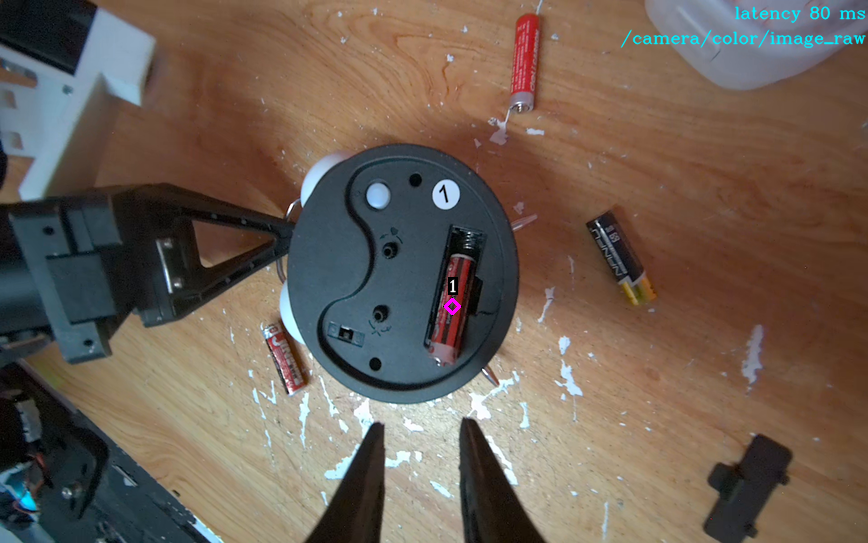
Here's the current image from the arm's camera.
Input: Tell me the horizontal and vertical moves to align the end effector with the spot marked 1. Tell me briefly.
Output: That's 1.2 cm right and 1.0 cm up.
